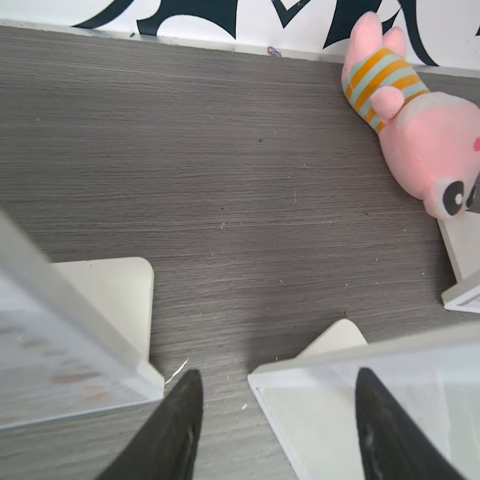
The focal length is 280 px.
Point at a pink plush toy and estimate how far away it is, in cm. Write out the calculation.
Position in the image: (433, 131)
Edges: (347, 52), (475, 183)
Size in pixels = sqrt((475 - 347)**2 + (183 - 52)**2) = 183 px
Real size ~ 18.1 cm
Distance from the camera = focal length * real size / size in pixels = 280 * 18.1 / 183 = 27.7 cm
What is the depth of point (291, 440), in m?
0.217
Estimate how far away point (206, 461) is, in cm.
20.8
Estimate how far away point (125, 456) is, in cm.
6.1
